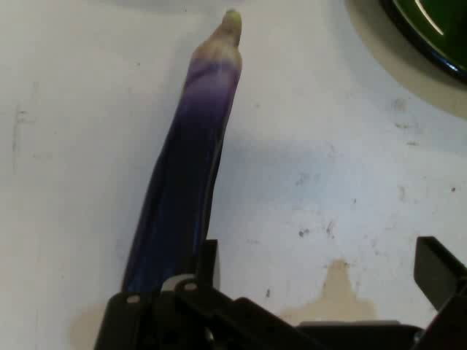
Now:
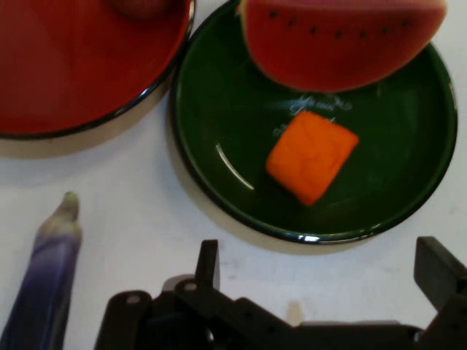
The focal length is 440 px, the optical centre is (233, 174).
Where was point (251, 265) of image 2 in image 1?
[437, 132]
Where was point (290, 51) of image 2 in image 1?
out of view
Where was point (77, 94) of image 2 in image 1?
out of view
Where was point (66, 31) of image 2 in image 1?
out of view
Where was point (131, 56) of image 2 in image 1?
out of view
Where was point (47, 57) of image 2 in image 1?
out of view
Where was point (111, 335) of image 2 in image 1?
on the gripper
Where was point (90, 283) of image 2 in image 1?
[242, 129]
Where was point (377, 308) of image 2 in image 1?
out of view
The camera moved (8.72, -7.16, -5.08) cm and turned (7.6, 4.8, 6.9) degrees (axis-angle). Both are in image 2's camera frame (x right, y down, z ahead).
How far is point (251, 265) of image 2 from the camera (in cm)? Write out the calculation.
Same point in image 1: (437, 132)
Lens distortion: small
Without the rotation = (437, 132) rotated by (-7.6, -4.8, -6.9) degrees = (390, 170)
Parallax in x = 390 - 251 = 139 px
Pixels from centre = 390 - 233 = 157 px
Depth = (focal length * move right - pixels from centre * move ahead) / parallax = (440 * 8.72 - 157 * (-5.08)) / 139 = (3836.8 - (-797.56)) / 139 = 4634.36 / 139 = 33.3 cm
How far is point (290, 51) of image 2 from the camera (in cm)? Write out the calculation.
Same point in image 1: out of view, so can't triangulate
Estimated depth: about 34.4 cm
